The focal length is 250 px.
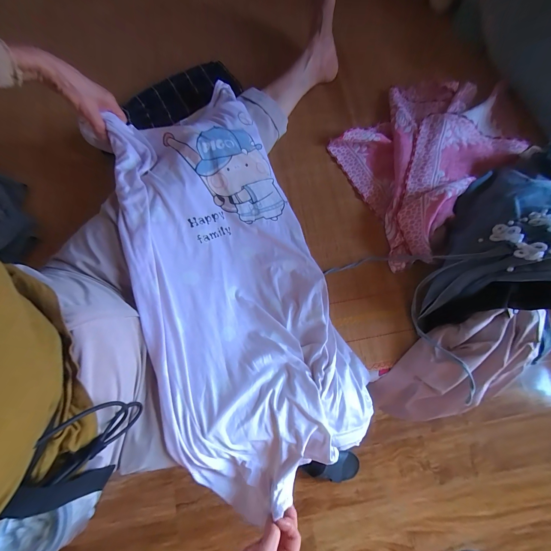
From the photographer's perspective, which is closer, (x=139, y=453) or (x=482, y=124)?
(x=139, y=453)

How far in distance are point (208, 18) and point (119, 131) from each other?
643mm

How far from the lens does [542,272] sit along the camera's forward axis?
385 mm

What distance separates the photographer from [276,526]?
1.248 ft

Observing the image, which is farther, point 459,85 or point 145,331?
point 459,85

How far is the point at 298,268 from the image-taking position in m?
0.543

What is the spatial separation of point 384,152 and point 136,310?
62.6 cm

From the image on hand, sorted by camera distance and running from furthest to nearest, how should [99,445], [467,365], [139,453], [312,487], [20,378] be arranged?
1. [312,487]
2. [467,365]
3. [139,453]
4. [99,445]
5. [20,378]

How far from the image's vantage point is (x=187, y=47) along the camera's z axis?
0.853 meters

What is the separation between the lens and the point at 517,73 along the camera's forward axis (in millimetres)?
636

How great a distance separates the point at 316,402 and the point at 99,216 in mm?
494

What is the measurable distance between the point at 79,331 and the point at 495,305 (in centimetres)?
63.0

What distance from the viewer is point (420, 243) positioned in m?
0.540

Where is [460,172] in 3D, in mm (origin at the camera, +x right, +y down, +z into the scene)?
(423, -236, 581)

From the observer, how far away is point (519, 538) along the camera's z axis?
0.791 meters

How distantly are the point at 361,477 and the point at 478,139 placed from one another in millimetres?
1030

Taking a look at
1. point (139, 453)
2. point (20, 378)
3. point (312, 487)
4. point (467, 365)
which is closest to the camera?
point (20, 378)

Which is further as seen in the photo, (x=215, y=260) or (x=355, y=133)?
(x=355, y=133)

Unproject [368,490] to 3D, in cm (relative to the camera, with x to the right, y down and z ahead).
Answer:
(29.4, 68.1, 80.4)

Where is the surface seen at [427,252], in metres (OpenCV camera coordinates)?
(0.317, -0.048, 0.529)

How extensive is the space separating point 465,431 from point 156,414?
989 mm

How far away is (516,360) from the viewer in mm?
470

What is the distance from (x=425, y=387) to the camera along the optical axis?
49.2cm
